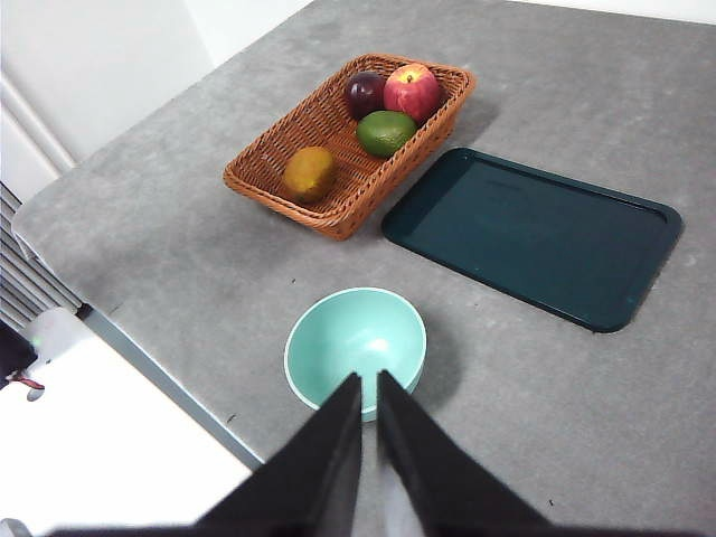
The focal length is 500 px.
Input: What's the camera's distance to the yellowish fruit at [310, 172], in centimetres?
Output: 57.1
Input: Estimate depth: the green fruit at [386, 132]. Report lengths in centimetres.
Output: 58.8
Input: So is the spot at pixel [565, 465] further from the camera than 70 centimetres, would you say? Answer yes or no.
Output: No
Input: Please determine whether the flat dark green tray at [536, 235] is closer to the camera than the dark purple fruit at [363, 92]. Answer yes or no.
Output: Yes
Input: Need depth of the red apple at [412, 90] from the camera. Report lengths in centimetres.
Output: 59.9
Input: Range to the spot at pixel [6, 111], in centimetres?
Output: 126.4
